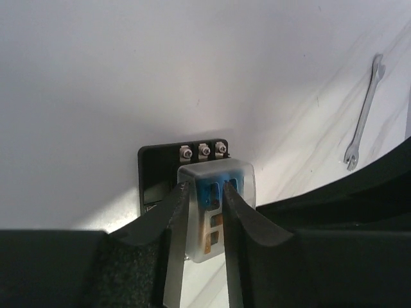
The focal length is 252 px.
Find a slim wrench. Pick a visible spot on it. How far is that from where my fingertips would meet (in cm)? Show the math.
Where the fingertips would meet: pixel (195, 185), depth ~ 15.0 cm
Slim wrench: pixel (363, 116), depth ~ 34.7 cm
Forward = object depth - fingertip depth = 34.7 - 15.0 = 19.7 cm
Right of the fingertips ~ 22.5 cm
Down from the fingertips ~ -7.3 cm
Total distance = sqrt(forward**2 + right**2 + down**2) = sqrt(19.7**2 + 22.5**2 + (-7.3)**2) = 30.8 cm
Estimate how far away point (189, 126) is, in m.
0.167
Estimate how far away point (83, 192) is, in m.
0.132
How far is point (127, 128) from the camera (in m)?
0.141
